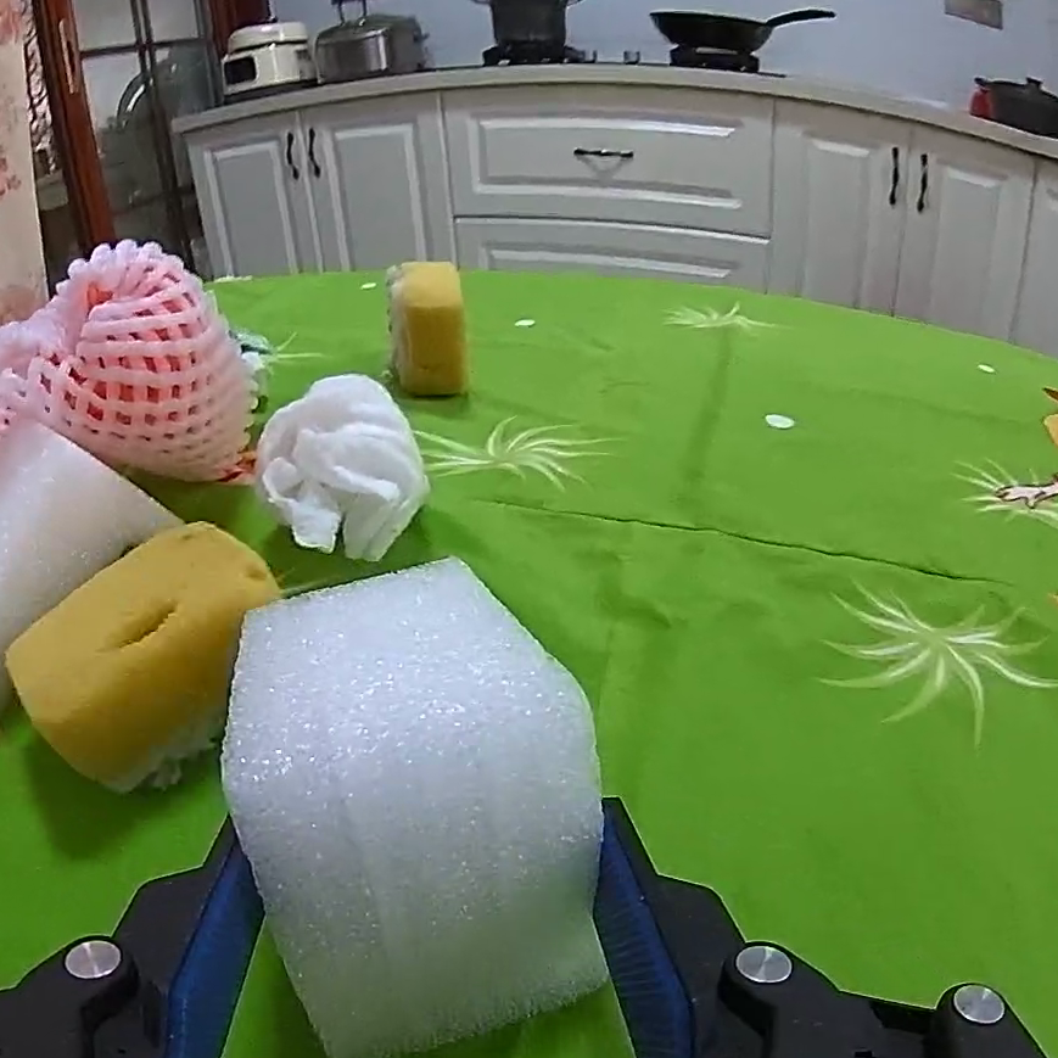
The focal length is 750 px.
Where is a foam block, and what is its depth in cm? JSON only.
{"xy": [410, 755], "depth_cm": 10.2}
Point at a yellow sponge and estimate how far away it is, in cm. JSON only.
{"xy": [119, 678], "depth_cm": 15.5}
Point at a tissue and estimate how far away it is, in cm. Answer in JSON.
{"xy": [343, 475], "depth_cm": 20.5}
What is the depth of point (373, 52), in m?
1.535
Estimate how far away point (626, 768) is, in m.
0.158
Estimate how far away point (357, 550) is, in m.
0.207
